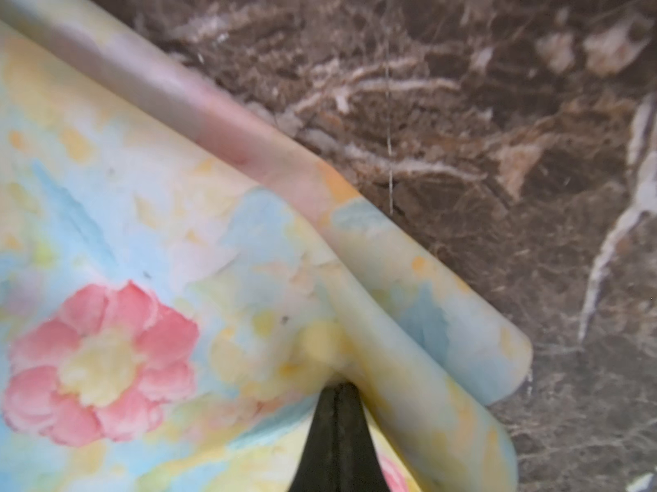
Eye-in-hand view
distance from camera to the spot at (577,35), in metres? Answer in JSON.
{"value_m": 0.070}
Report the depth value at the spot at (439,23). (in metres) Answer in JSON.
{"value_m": 0.073}
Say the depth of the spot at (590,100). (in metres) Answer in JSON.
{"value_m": 0.074}
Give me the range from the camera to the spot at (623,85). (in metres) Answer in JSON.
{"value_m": 0.072}
